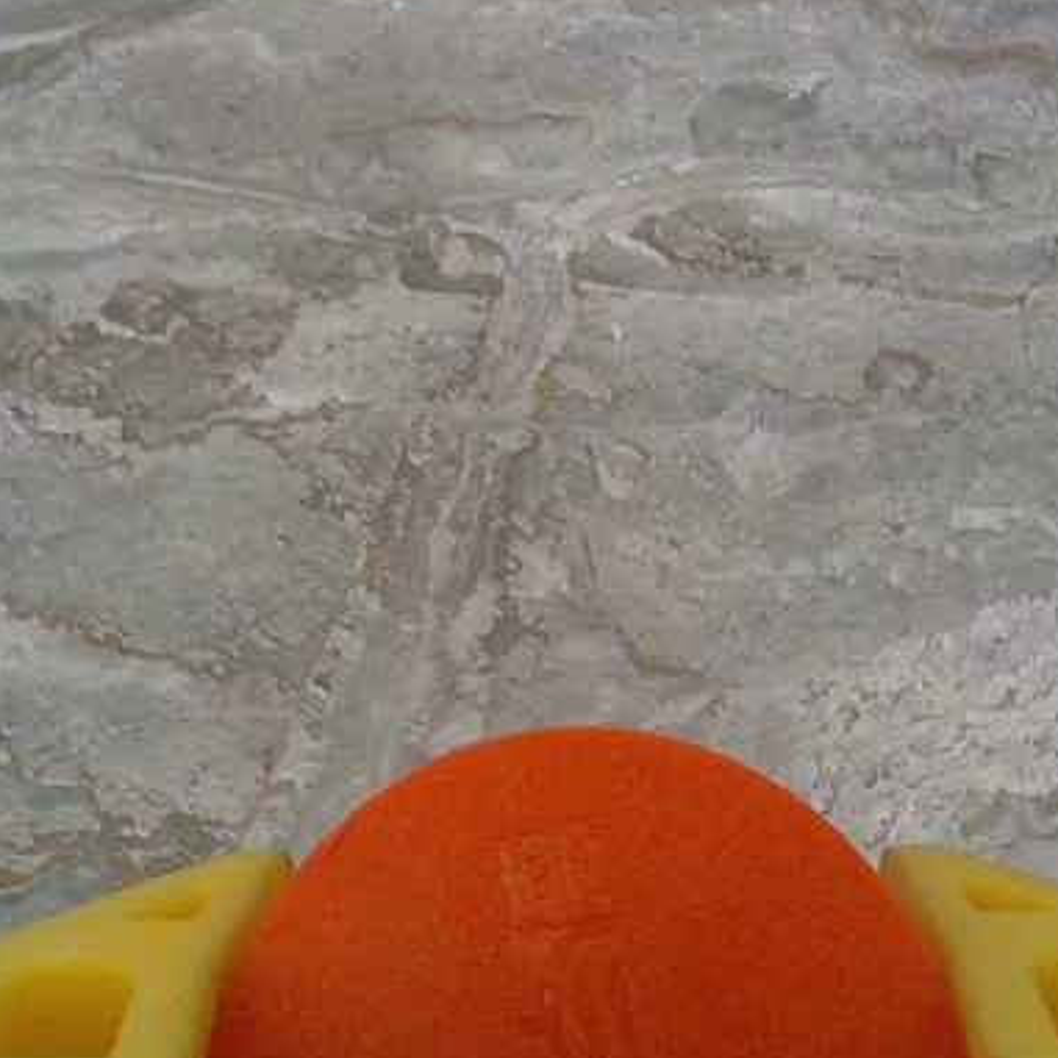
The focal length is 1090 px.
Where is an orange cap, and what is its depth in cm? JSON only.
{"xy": [581, 945], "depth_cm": 6.7}
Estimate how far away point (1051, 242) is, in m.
0.239
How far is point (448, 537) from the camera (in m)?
0.229
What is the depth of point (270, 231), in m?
0.267
